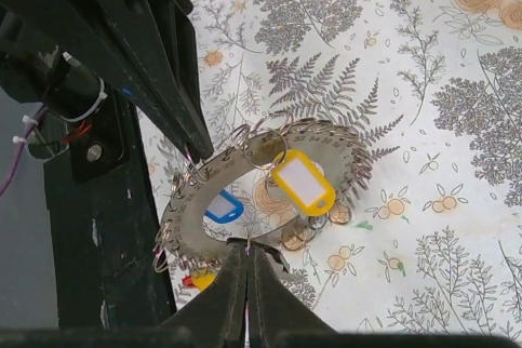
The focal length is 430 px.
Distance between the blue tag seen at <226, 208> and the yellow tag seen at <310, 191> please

roughly 2.1 in

